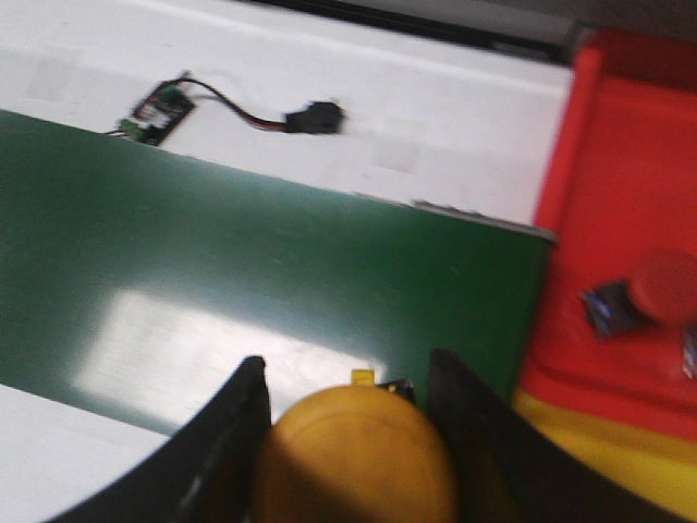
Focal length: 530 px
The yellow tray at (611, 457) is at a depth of thirty-one centimetres.
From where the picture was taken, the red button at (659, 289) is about twenty-six centimetres away.
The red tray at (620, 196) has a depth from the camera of thirty-five centimetres.
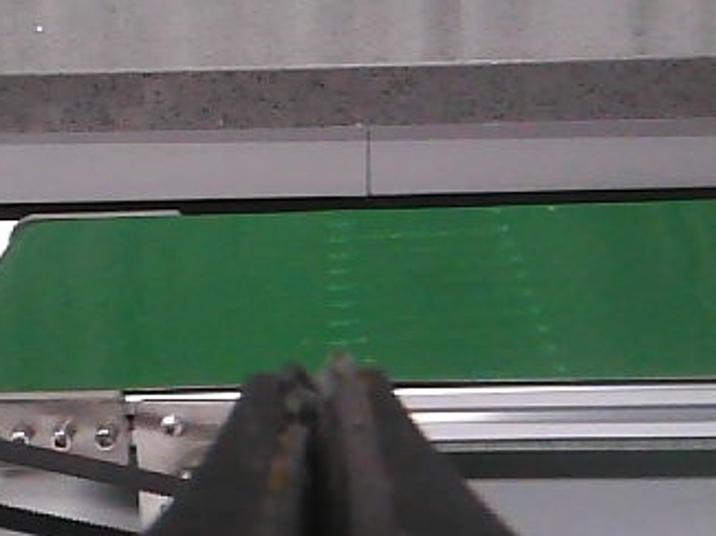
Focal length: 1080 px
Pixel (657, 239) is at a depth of forty-seven centimetres.
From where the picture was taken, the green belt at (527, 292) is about forty-three centimetres away.
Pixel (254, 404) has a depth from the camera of eleven centimetres.
